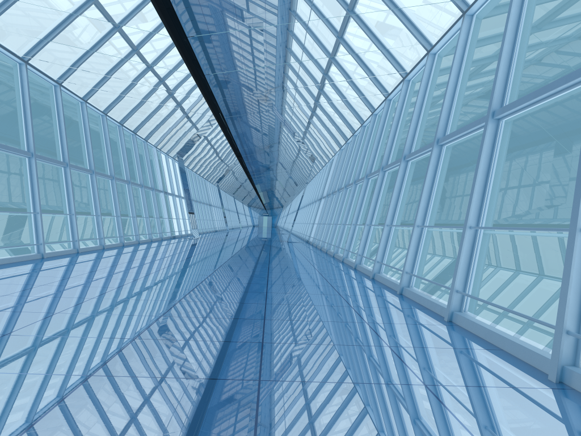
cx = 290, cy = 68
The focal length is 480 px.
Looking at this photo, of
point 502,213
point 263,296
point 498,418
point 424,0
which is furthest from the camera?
point 502,213

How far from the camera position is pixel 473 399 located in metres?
2.71

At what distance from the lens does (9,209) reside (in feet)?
100

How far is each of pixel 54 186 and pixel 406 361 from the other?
31.5m

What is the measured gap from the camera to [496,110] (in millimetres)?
5642

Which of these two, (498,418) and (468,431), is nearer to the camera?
(468,431)

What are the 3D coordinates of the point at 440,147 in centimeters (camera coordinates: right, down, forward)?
(235, 125, 757)

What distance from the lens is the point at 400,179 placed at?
9.37 meters

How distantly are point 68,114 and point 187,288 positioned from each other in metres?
31.0

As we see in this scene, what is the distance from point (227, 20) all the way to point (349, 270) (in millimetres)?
6347

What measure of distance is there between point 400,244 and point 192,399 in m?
19.6

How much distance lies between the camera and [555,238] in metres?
32.8

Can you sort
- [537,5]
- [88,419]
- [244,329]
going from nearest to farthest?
[88,419], [244,329], [537,5]

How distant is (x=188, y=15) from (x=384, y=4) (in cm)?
295

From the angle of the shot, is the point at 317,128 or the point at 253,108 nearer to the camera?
the point at 253,108

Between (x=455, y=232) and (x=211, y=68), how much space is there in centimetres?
2111

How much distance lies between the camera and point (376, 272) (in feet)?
29.0

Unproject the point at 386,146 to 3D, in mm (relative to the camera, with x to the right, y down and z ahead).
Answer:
(2309, 1885, 11535)

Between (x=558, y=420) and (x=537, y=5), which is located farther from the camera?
(x=537, y=5)

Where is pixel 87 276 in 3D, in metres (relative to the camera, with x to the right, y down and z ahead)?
(-3.21, 3.29, 7.58)

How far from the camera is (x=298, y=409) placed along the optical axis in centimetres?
247

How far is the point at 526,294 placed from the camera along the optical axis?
29864mm

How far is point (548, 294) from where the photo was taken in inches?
1231
